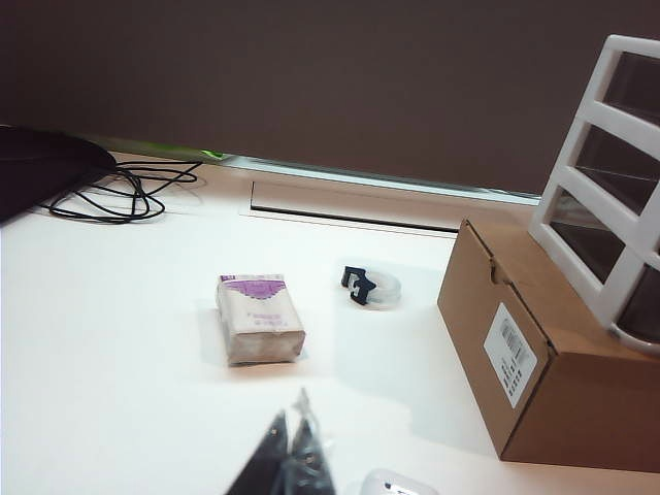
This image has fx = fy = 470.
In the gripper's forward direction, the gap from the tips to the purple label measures 23.5 centimetres.
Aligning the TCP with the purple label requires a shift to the left.
